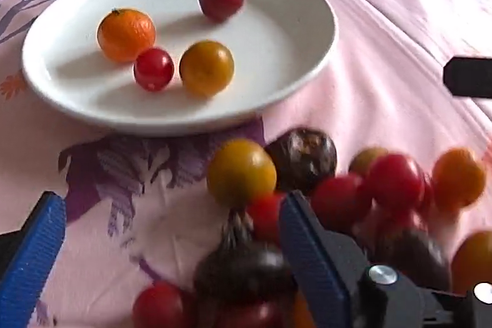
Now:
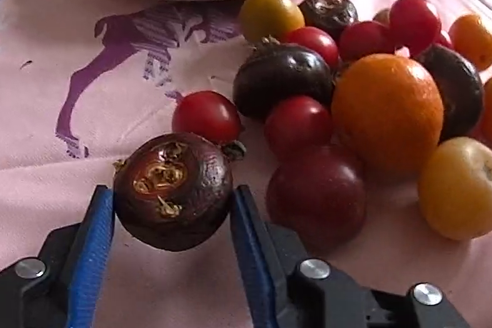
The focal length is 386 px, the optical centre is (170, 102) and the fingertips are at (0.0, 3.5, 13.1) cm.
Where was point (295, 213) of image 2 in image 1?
out of view
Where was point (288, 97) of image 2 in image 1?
[251, 302]
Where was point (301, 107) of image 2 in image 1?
[263, 314]
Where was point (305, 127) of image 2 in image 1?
out of view
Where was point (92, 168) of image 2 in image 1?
out of view
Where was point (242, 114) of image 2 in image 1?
[202, 301]
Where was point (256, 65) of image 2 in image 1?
[220, 262]
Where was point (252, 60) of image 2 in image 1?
[217, 254]
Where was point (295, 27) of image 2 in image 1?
[264, 193]
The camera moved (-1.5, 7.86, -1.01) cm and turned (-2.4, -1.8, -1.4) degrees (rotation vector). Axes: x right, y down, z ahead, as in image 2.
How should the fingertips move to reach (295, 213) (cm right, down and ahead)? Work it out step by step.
Match in image 1: out of view, so can't triangulate
Depth by eye ≈ 12.2 cm
Right of the camera ≈ 4.2 cm
Down from the camera ≈ 3.8 cm
From the fingertips = (right, down, depth) − fingertips = (4.2, 3.8, 12.2) − (0.0, 3.5, 13.1) = (4.2, 0.3, -0.9) cm
If I closed now, would that point be between the fingertips? maybe
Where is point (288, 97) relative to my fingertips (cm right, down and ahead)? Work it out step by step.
Match in image 1: (251, 302)
Lens distortion: too large to triangulate
Depth by eye ≈ 15.7 cm
Right of the camera = (x − centre x) × depth ÷ focal length = (288 − 170) × 15.7 ÷ 386 = 4.8 cm
Down from the camera = (y − centre y) × depth ÷ focal length = (97 − 102) × 15.7 ÷ 386 = -0.2 cm
From the fingertips = (right, down, depth) − fingertips = (4.8, -0.2, 15.7) − (0.0, 3.5, 13.1) = (4.8, -3.7, 2.6) cm
If I closed now, would that point be between the fingertips? no
